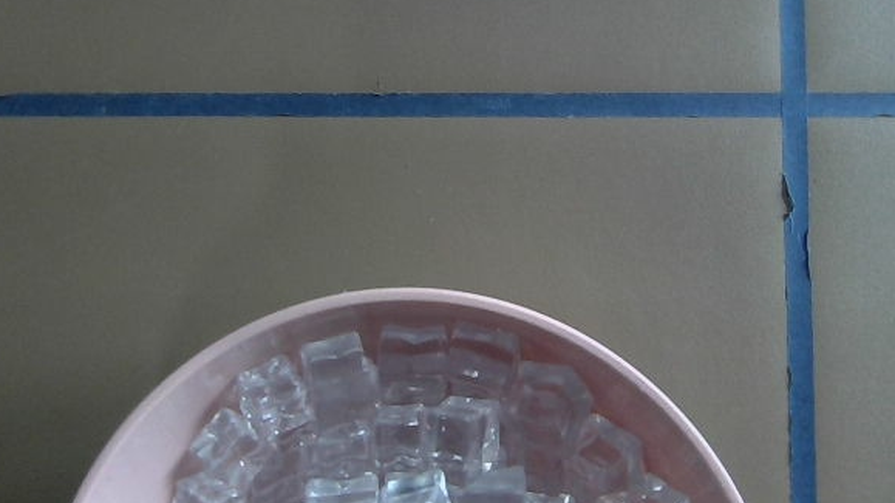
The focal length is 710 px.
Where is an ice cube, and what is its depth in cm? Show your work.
Location: (410, 350)
Edge pixels: (377, 365), (445, 365)
Size in the image = 445 - 377 = 68 px
Real size ≈ 2.3 cm
Depth = focal length × real size / size in the image = 710 × 2.3 / 68 = 24.0 cm
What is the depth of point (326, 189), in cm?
30.1
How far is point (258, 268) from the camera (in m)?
0.30
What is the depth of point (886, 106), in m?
0.30
